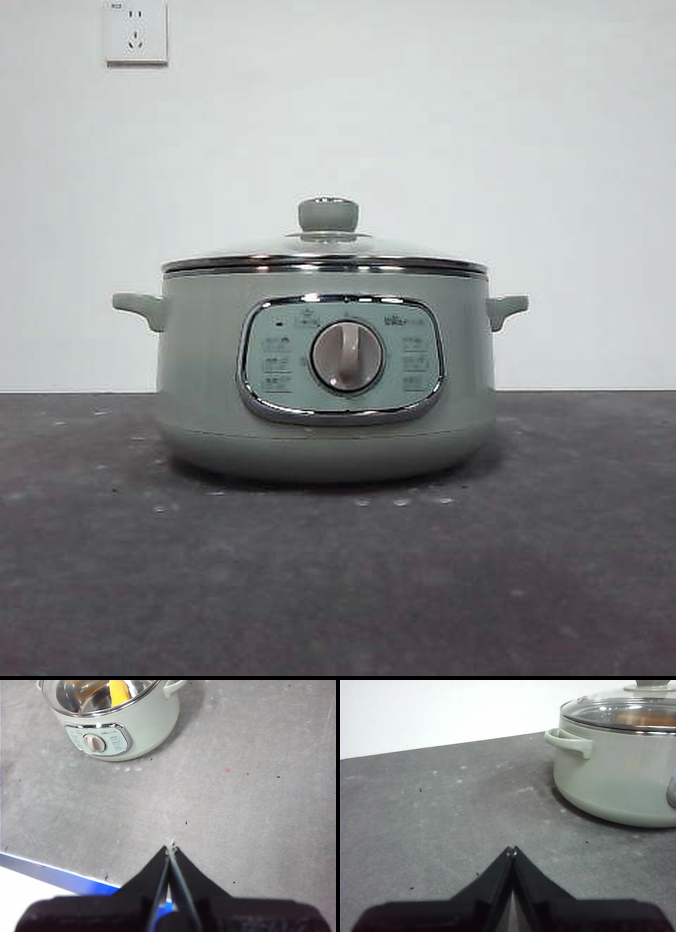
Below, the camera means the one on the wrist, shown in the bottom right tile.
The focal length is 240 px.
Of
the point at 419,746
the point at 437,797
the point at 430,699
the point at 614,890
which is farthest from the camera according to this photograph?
the point at 419,746

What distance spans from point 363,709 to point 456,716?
0.232 metres

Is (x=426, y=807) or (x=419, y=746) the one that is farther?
(x=419, y=746)

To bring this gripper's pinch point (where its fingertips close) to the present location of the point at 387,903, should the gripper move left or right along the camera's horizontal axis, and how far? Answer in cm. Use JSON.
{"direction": "left", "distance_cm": 2.9}

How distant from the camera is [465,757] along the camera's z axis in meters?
0.600

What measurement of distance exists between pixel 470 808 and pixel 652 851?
26.7cm

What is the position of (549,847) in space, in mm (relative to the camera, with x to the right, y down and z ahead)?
(48, 53, 307)

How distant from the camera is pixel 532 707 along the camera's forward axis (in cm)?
73.4

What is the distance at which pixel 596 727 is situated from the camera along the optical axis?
28.1 cm

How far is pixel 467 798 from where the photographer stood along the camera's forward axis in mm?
424

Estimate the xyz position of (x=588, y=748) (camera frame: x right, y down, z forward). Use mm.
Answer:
(93, -70, 290)

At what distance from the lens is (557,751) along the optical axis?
0.362 m

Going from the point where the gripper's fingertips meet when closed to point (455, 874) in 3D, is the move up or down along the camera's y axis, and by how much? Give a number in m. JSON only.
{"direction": "down", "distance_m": 0.052}

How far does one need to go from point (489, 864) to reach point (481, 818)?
97 millimetres

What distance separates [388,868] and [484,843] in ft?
0.393

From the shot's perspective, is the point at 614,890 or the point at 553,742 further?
the point at 553,742

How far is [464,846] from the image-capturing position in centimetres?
31.5

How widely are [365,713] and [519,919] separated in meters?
0.688

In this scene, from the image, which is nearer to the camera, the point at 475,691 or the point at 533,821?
the point at 533,821

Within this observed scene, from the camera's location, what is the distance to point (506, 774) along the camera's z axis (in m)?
0.504

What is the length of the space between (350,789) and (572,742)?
44.0 cm

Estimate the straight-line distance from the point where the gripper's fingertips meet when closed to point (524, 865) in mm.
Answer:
27

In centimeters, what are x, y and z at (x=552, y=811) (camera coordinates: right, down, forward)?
(6.4, 0.8, 37.5)

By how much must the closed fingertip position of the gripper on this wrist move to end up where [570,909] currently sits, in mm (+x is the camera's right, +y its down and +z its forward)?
(13, -3, -79)

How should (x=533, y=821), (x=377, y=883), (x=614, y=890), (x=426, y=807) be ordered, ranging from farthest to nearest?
1. (x=426, y=807)
2. (x=533, y=821)
3. (x=377, y=883)
4. (x=614, y=890)

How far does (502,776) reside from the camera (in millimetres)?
497

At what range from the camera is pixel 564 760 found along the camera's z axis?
337 mm
